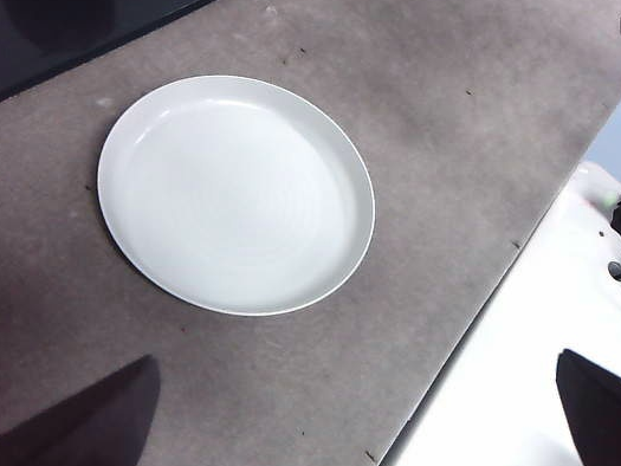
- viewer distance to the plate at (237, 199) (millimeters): 378
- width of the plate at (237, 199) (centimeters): 18.7
